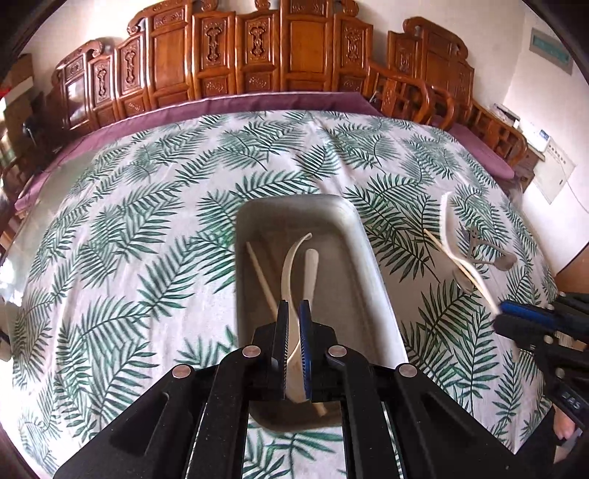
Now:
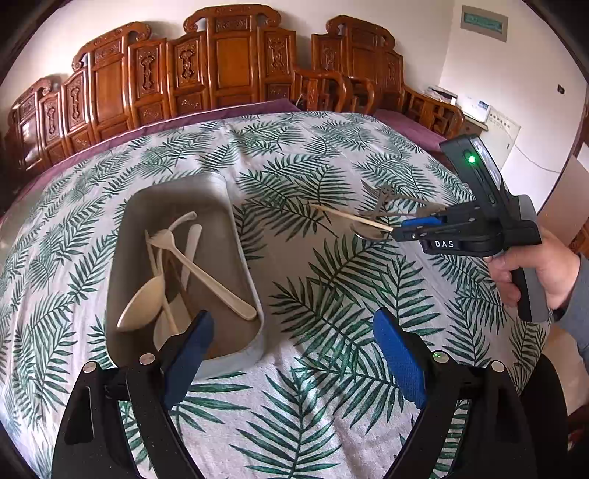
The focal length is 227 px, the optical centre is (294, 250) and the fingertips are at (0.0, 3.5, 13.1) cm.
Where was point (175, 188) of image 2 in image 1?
[295, 205]
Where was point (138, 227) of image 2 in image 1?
[245, 243]
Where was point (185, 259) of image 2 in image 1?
[306, 292]
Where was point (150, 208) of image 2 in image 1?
[259, 221]
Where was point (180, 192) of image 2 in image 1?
[300, 209]
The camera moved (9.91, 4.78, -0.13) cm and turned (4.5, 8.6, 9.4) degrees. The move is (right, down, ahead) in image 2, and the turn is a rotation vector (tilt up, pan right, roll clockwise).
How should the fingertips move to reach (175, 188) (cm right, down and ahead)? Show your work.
Match in image 1: (295, 205)
Lens distortion: too large to triangulate
Depth ~ 23.6 cm
Right of the camera ~ -14.1 cm
Down from the camera ~ -7.4 cm
Offset = (right, down, depth) - fingertips = (-14.1, -7.4, 23.6) - (0.0, 3.5, 13.1) = (-14.1, -10.9, 10.5) cm
Would closing now pinch that exact spot? no
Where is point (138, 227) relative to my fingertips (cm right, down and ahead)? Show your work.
Match in image 1: (245, 243)
Lens distortion: too large to triangulate
Depth ~ 21.8 cm
Right of the camera ~ -18.1 cm
Down from the camera ~ -2.8 cm
Offset = (right, down, depth) - fingertips = (-18.1, -2.8, 21.8) - (0.0, 3.5, 13.1) = (-18.1, -6.3, 8.7) cm
Would closing now pinch that exact spot? no
